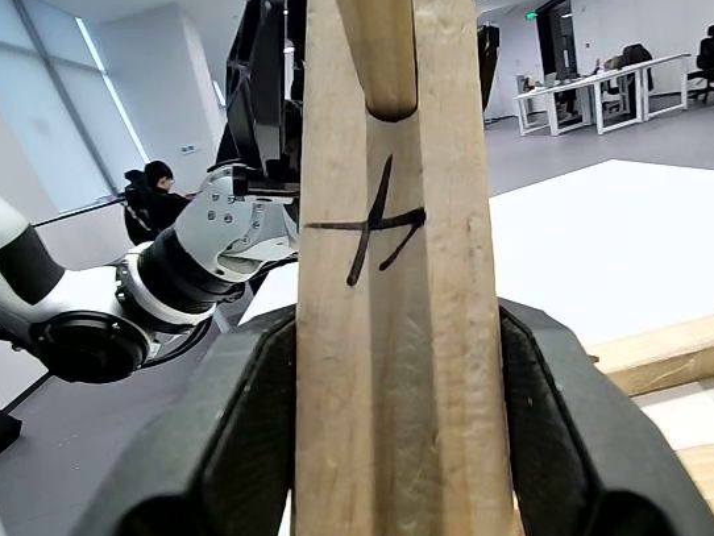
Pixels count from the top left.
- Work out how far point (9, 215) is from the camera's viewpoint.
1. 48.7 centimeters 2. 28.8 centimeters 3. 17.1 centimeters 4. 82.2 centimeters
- 2. 28.8 centimeters
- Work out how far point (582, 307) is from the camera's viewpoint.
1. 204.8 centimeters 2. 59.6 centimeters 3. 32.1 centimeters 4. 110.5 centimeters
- 3. 32.1 centimeters
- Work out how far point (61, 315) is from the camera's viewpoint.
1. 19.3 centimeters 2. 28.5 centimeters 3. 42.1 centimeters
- 2. 28.5 centimeters
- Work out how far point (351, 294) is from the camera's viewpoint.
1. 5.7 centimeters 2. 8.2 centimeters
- 2. 8.2 centimeters
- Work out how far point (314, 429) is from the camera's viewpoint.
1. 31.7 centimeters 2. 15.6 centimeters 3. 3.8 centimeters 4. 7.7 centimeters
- 4. 7.7 centimeters
